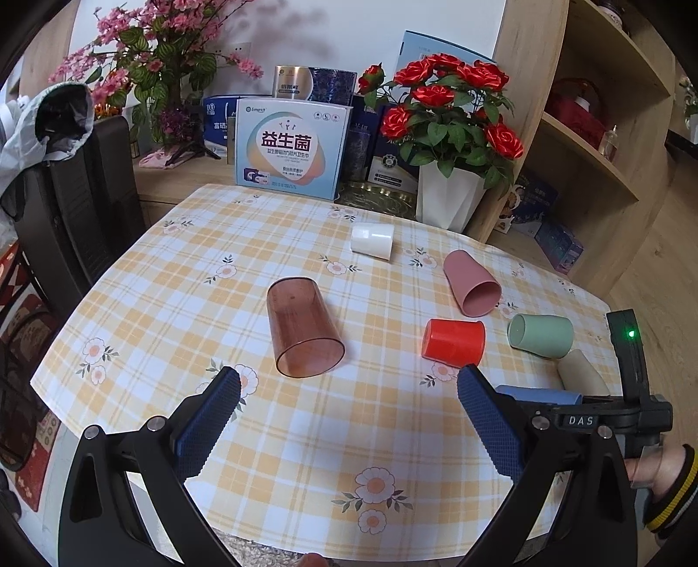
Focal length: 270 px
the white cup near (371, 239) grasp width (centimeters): 6.7
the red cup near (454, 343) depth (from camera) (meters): 0.293
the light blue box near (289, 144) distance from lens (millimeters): 566
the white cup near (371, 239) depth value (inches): 16.8
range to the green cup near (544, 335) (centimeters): 33.1
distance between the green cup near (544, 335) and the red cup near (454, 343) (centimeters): 18.4
